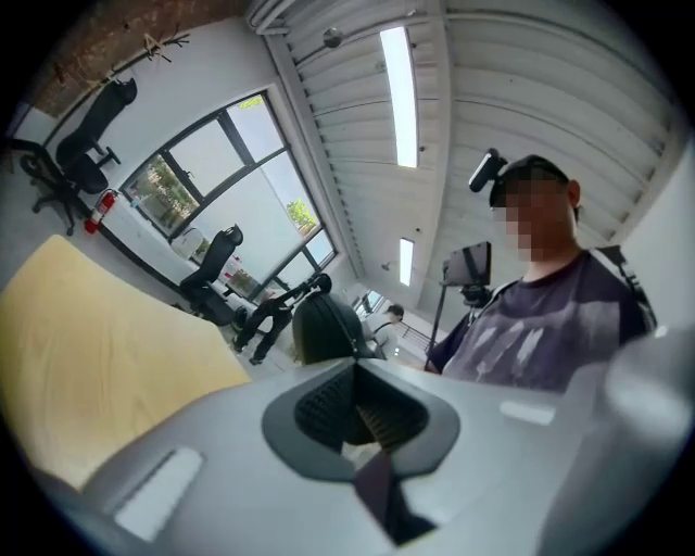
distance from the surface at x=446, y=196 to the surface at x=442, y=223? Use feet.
My estimate is 1.3 feet.
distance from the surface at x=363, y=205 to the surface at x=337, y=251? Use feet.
My estimate is 4.9 feet.
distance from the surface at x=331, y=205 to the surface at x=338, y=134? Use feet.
My estimate is 3.9 feet.
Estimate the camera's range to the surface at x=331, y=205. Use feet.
9.1 feet from the camera.
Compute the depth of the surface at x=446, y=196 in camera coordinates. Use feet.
I'd estimate 5.2 feet.
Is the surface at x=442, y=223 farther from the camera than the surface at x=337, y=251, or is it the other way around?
The surface at x=337, y=251, I'd say.
